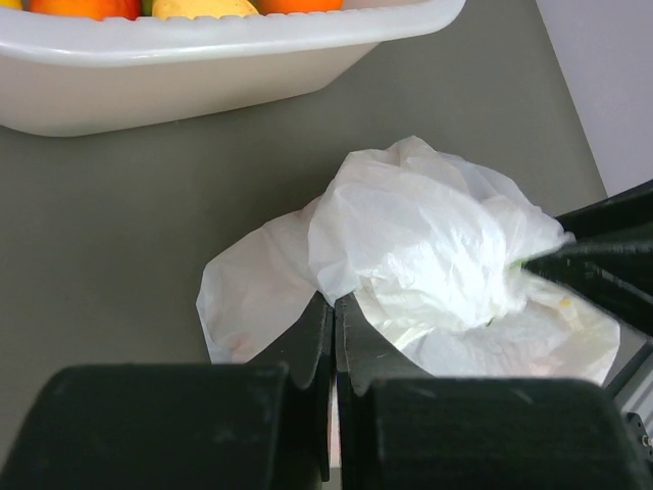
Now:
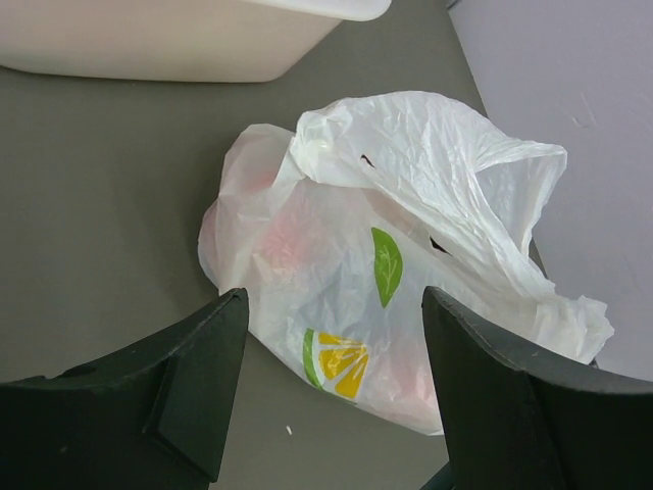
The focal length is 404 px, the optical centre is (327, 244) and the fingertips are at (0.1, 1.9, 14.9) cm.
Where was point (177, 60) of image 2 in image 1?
[218, 98]
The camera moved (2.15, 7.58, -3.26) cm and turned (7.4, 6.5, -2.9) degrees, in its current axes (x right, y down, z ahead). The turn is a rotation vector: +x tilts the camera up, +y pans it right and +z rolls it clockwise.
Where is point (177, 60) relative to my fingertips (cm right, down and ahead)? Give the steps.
Same point in image 1: (218, 98)
Lens distortion: small
Without the rotation = (218, 98) rotated by (-7.4, -6.5, 2.9) degrees = (179, 144)
Parallax in y = 144 - 60 = 84 px
Pixels from centre = 144 - 244 = -100 px
Depth = (focal length * move down - pixels from centre * move ahead) / parallax = (404 * 7.58 - (-100) * (-3.26)) / 84 = (3062.32 - 326) / 84 = 2736.32 / 84 = 32.6 cm
Right of the camera: about -12.2 cm
Down from the camera: about -14.9 cm
From the fingertips = (right, down, depth) - fingertips = (-12.2, -14.9, 32.6) - (0.1, 1.9, 14.9) = (-12.3, -16.8, 17.7) cm
Would closing now pinch that exact spot? no
